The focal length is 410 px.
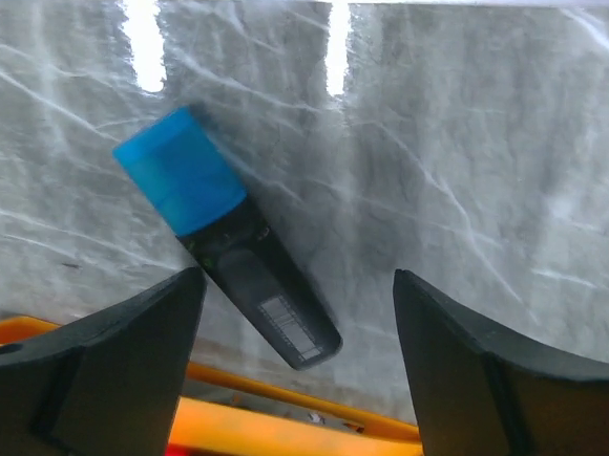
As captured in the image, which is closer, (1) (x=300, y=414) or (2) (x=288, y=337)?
(2) (x=288, y=337)

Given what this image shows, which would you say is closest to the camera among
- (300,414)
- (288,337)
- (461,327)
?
(461,327)

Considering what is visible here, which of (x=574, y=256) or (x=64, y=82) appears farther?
(x=574, y=256)

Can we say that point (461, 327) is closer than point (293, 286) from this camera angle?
Yes

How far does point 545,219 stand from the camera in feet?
0.493

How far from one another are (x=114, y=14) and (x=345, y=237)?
9.9cm

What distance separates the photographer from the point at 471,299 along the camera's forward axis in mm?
164

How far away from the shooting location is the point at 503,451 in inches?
2.57

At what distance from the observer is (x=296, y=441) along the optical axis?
0.176 metres

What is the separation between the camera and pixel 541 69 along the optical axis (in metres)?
0.127

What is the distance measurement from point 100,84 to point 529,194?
147 millimetres

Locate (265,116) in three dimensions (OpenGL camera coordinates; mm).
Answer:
(-12, 35, -129)

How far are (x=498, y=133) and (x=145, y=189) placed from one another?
114mm

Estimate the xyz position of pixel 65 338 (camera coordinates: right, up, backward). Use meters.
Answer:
(-0.047, -0.022, -0.082)

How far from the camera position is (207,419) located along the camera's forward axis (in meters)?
0.166

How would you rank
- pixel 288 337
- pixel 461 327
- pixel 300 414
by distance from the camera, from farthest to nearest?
pixel 300 414 > pixel 288 337 > pixel 461 327

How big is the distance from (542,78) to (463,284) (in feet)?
0.258

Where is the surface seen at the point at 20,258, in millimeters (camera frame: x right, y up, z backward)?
(-101, -11, -146)

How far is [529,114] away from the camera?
133 mm

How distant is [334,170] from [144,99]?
0.208ft

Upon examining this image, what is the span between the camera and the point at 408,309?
12.1 centimetres

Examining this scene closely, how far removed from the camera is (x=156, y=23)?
0.116 meters
